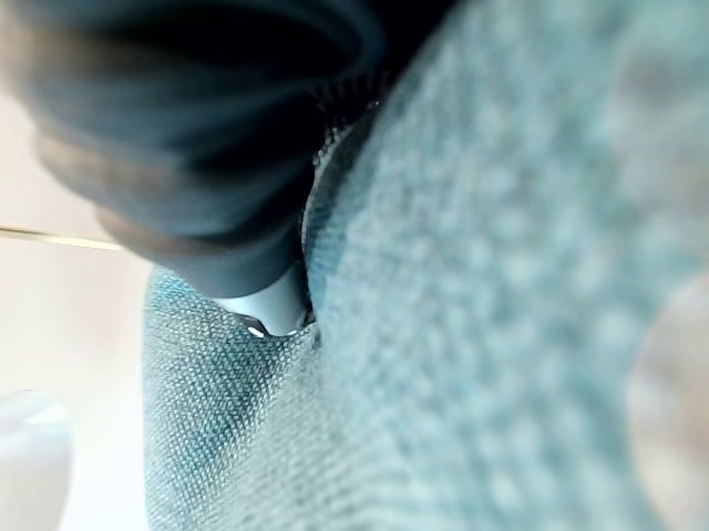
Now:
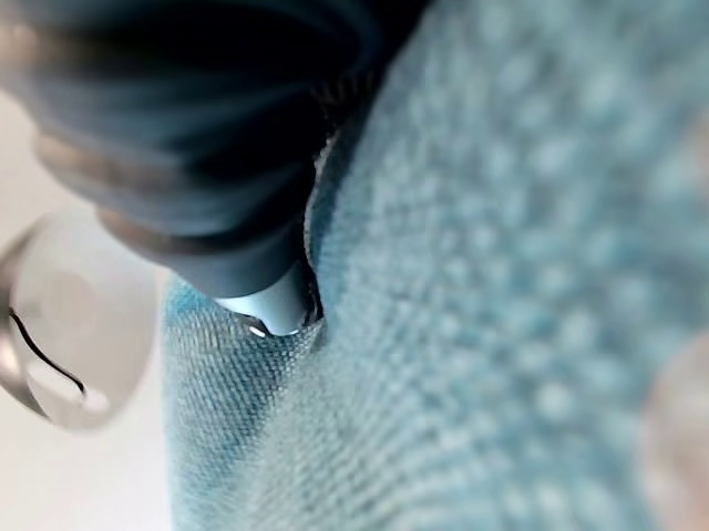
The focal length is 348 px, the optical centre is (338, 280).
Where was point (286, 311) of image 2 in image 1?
moved
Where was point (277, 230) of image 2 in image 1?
on the gripper
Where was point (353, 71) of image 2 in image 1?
on the gripper
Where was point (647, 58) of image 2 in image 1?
out of view
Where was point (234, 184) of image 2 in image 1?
on the gripper
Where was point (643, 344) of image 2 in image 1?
out of view
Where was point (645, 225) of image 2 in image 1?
out of view
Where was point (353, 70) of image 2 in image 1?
on the gripper
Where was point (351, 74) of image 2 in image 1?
on the gripper
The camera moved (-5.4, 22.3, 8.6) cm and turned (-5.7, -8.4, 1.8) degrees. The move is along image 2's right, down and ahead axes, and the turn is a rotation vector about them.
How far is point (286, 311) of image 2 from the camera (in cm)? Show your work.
Same point in image 1: it moved, so can't triangulate
Depth ≈ 9.8 cm
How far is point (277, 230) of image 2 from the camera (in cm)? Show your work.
Same point in image 1: it moves with the camera, so can't triangulate
Depth ≈ 7.8 cm
